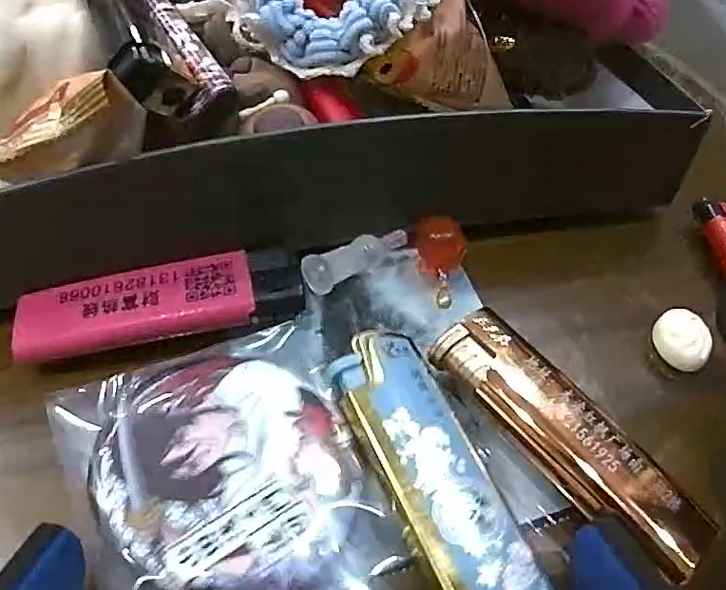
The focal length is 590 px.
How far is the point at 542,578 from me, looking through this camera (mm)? It's 98 mm away.
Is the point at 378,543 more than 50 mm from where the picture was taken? yes
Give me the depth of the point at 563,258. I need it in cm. It's about 17.6 cm away.
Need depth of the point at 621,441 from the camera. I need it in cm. The point at 621,441 sits about 11.8 cm away.
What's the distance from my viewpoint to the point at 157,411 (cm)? Around 12.1 cm.
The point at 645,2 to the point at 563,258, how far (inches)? Looks like 4.2 in.
